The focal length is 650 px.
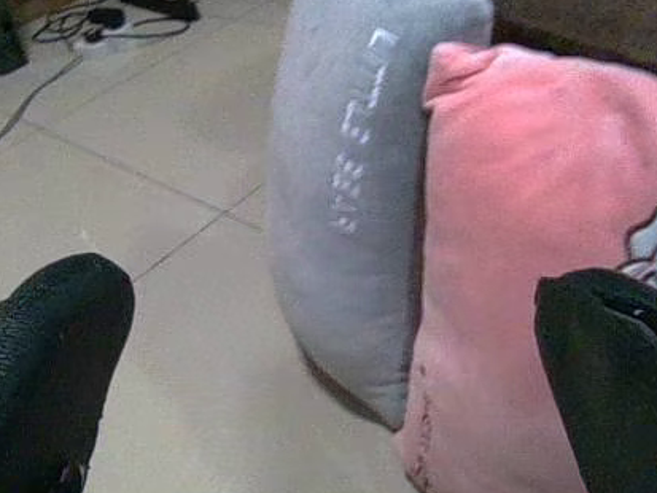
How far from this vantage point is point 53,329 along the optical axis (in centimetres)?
7.2

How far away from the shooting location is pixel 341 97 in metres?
0.479

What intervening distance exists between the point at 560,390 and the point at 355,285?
0.442 m

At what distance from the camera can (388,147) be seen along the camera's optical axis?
469mm

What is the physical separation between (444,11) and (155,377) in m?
0.518

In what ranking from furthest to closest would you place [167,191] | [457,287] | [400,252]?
[167,191] > [400,252] > [457,287]

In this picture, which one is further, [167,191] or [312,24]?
[167,191]

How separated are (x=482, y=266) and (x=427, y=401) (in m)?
0.145

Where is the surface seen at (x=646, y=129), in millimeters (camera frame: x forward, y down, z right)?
(339, -59, 161)

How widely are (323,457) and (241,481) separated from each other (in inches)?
3.32

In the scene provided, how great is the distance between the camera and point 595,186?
13.74 inches

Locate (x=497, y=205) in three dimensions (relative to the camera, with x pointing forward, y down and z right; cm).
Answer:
(39.2, -2.4, 10.0)

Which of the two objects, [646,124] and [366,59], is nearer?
[646,124]

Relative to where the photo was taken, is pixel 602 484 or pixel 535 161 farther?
pixel 535 161

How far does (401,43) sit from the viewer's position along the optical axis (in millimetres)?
435

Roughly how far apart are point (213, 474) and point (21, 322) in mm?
612

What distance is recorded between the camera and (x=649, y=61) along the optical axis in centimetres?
40.6

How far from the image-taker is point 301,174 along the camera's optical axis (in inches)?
21.00

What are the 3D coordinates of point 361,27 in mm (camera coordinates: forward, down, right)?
(461, -155, 24)

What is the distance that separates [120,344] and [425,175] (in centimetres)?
40.1

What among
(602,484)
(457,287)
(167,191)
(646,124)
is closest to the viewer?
(602,484)

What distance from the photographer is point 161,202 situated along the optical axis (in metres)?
1.004

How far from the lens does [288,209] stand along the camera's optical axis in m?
0.566
